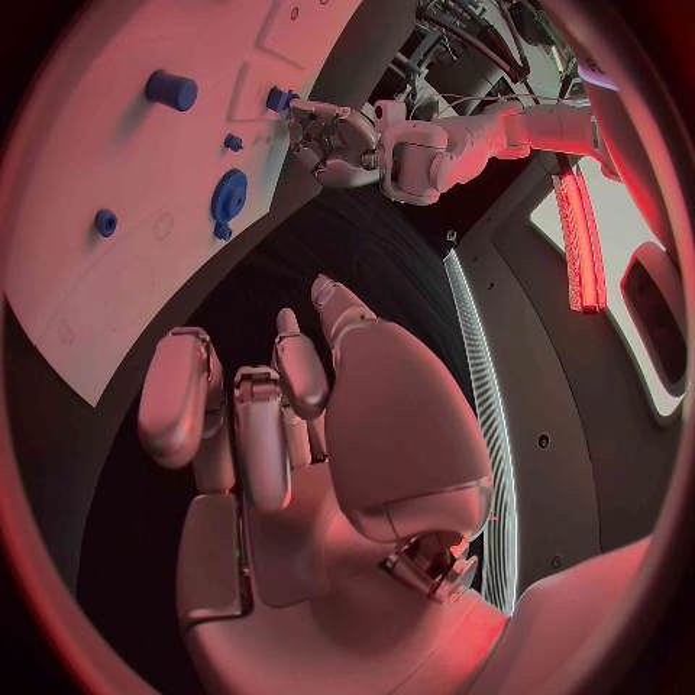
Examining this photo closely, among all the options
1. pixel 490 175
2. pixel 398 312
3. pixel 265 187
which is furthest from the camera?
pixel 490 175

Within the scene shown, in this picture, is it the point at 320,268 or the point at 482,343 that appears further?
the point at 482,343

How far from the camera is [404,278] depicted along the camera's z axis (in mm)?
1570

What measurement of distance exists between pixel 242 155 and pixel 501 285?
2320mm

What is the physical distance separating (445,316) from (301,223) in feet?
4.859

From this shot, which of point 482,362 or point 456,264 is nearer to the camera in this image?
point 482,362

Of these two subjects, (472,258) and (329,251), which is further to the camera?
(472,258)

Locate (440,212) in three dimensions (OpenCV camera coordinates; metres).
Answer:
(1.459, -1.596, 2.397)

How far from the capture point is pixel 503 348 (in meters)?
1.359

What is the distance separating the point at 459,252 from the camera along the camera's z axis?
2.496m

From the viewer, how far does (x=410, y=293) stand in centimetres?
151.3

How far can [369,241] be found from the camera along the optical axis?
150.4cm

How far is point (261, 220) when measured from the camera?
1.177 ft

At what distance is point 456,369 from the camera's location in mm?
1454

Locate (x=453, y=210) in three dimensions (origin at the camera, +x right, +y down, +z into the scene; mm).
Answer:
(1670, -1632, 2356)

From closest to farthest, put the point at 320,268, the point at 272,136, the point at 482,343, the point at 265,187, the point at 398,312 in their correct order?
1. the point at 272,136
2. the point at 265,187
3. the point at 320,268
4. the point at 398,312
5. the point at 482,343

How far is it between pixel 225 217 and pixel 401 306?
4.193ft

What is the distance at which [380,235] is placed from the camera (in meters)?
1.676

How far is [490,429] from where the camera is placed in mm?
1178

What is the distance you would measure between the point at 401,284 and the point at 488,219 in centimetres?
210.6

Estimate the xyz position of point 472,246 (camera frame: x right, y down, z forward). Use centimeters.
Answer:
(186.7, -114.9, 227.7)

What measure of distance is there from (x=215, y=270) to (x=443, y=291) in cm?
231.9

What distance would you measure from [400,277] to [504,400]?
3.799 ft
